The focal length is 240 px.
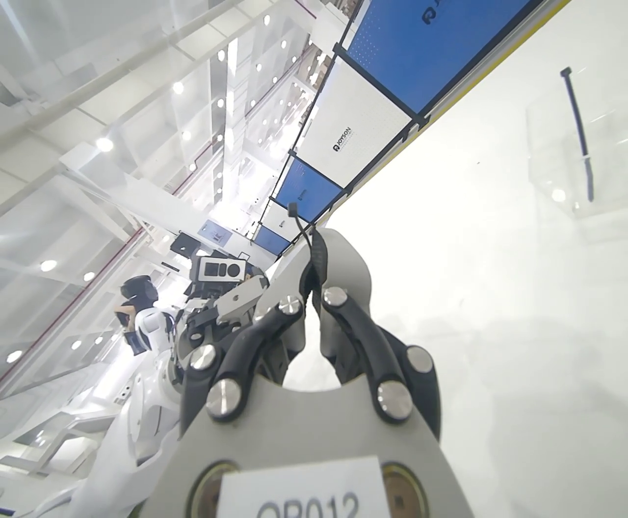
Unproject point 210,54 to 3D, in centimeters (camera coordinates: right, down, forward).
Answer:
(-284.3, -510.5, 575.9)

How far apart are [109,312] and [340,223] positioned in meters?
9.462

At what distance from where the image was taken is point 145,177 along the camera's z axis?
6234 mm

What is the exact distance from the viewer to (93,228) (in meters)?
5.921

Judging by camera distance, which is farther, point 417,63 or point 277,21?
point 277,21

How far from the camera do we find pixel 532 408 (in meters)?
0.113

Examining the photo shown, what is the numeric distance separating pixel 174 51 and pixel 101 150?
3166mm

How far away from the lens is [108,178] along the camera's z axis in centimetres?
491.5

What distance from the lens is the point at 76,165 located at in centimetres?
441.0

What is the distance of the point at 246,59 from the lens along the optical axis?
655.3 cm

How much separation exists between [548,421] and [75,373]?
10739 mm

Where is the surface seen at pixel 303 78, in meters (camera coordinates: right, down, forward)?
(-0.502, -5.856, 7.608)

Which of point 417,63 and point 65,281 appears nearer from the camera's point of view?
point 417,63

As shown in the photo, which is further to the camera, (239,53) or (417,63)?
(239,53)

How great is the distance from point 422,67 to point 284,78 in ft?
24.411

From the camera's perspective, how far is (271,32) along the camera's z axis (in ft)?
22.748

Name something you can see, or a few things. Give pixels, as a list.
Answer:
- zip tie [294, 210]
- clear tray [553, 162]

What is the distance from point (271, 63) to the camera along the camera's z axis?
7257 mm
